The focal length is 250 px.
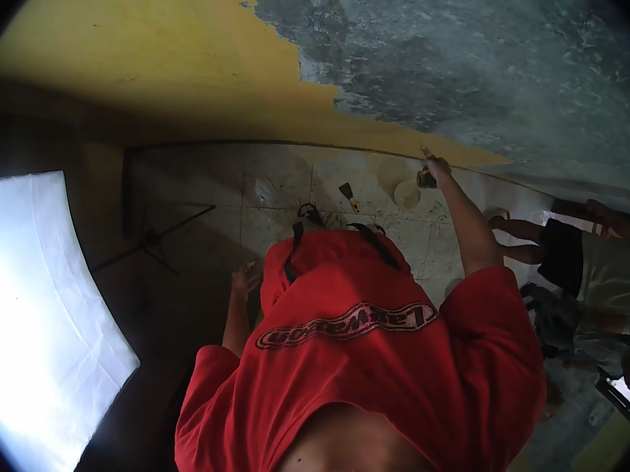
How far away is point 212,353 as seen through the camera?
1.063 ft

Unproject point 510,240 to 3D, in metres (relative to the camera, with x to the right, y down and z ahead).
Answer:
(1.447, 0.033, 1.387)

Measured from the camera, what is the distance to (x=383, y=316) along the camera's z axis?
0.263 metres

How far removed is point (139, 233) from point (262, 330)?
49.33 inches

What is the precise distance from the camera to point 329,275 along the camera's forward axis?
36.7 centimetres

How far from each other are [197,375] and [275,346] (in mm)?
144

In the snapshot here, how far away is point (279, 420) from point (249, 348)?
11.7 cm

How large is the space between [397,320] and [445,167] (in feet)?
1.636

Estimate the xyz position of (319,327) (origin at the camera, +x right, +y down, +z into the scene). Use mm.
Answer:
(6, 107, 274)

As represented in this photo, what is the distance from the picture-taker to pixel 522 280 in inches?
57.43

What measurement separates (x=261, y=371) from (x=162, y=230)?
1292mm

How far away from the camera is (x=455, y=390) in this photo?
149 millimetres

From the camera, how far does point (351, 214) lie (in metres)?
1.379

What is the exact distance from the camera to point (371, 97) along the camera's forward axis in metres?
0.509

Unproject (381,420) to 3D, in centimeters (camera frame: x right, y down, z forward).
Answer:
(4.9, 13.8, 14.0)

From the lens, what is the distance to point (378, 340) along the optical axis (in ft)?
0.751

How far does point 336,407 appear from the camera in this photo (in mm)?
160

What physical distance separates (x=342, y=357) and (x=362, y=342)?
2.8 centimetres
